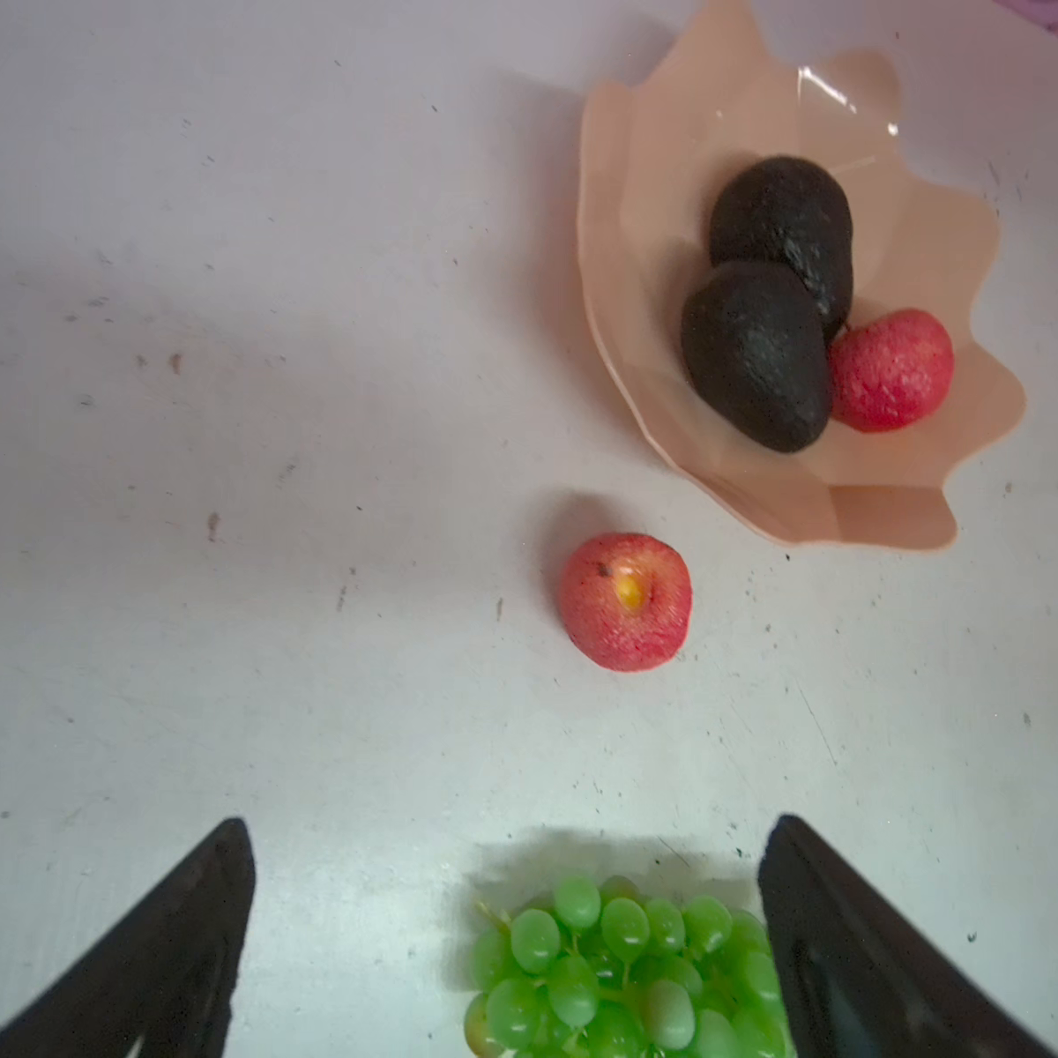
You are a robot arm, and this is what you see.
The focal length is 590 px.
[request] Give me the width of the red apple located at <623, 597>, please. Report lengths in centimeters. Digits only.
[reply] 5.3
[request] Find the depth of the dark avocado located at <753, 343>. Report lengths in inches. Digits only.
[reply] 10.5
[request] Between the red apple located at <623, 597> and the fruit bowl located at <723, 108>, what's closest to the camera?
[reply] red apple
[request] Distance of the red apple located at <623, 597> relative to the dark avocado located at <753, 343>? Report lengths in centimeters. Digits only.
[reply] 12.5
